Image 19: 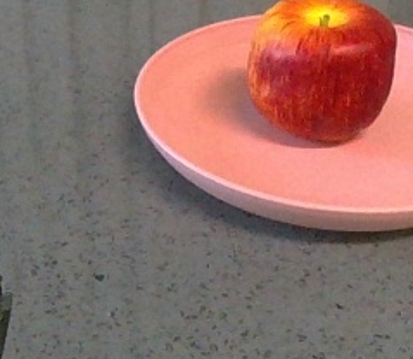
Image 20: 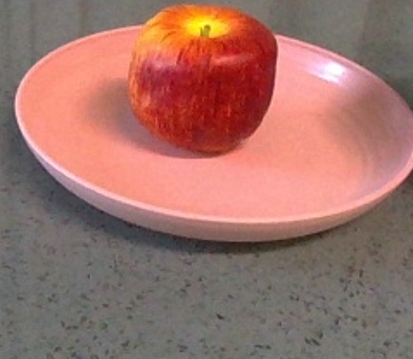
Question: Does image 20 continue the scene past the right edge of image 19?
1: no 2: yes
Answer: 2: yes

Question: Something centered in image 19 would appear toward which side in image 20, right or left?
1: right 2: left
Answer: 2: left

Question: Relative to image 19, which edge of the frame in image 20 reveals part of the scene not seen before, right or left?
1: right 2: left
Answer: 1: right

